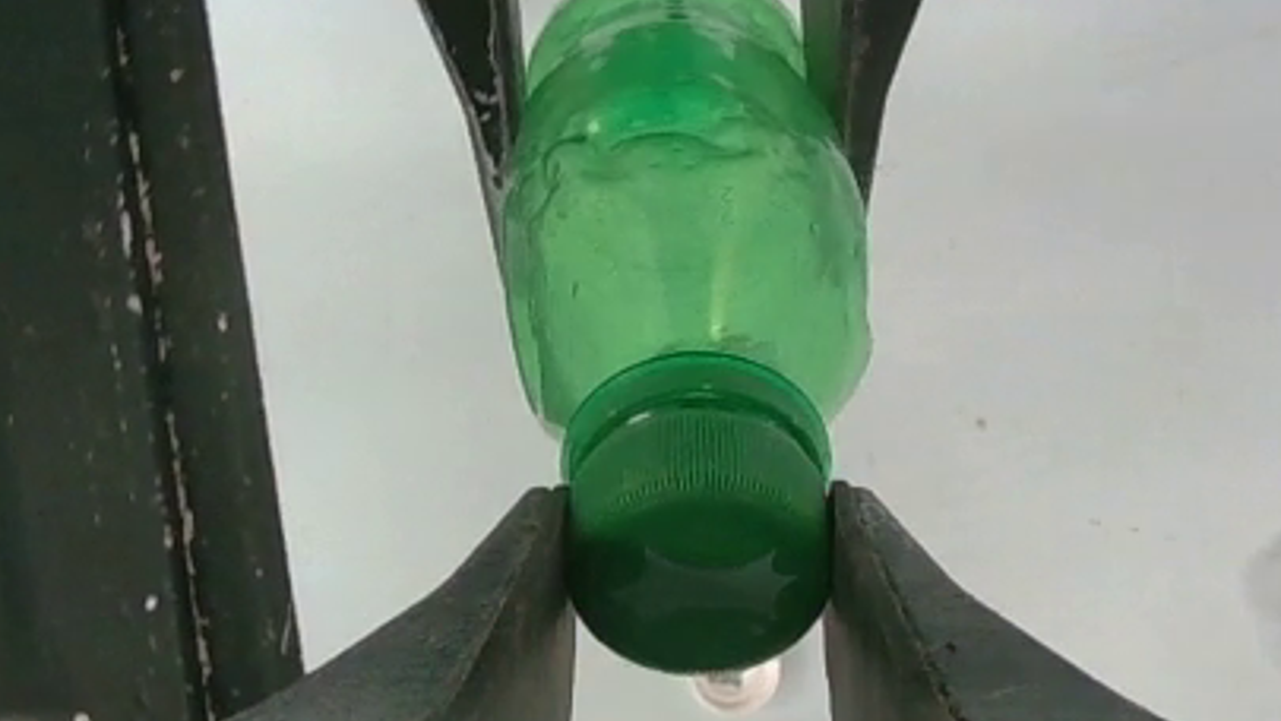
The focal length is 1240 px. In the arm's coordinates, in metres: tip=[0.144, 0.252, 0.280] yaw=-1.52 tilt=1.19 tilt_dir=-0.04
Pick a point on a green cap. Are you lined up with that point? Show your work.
Green cap: pixel (691, 456)
Where the gripper would land, going straight down: (700, 510)
Gap right in the picture ≈ -0.004 m
Gap up in the picture ≈ 0.003 m
Picture right, in the arm's axes = (cos(yaw), sin(yaw)) = (cos(-1.52), sin(-1.52)) = (0.051, -0.999)
Picture up, in the arm's axes = (-sin(yaw), cos(yaw)) = (0.999, 0.051)
Move = gap right * picture right + gap up * picture up = -0.004 * (0.051, -0.999) + 0.003 * (0.999, 0.051) = (0.003, 0.004) m
Goal = tip + move = (0.144, 0.252) + (0.003, 0.004) = (0.147, 0.256) m
Length of the move = sqrt(0.003^2 + 0.004^2) = 0.005 m
Lined up (within 0.02 m)? 0.005 < 0.02, so yes
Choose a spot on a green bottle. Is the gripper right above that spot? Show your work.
Green bottle: pixel (684, 207)
Where the gripper would land, going straight down: (700, 510)
Gap right in the picture ≈ -0.001 m
Gap up in the picture ≈ 0.042 m
Picture right, in the arm's axes = (cos(yaw), sin(yaw)) = (cos(-1.52), sin(-1.52)) = (0.051, -0.999)
Picture up, in the arm's axes = (-sin(yaw), cos(yaw)) = (0.999, 0.051)
Move = gap right * picture right + gap up * picture up = -0.001 * (0.051, -0.999) + 0.042 * (0.999, 0.051) = (0.042, 0.003) m
Goal = tip + move = (0.144, 0.252) + (0.042, 0.003) = (0.186, 0.255) m
Length of the move = sqrt(0.042^2 + 0.003^2) = 0.042 m
Lined up (within 0.02 m)? 0.042 >= 0.02, so no
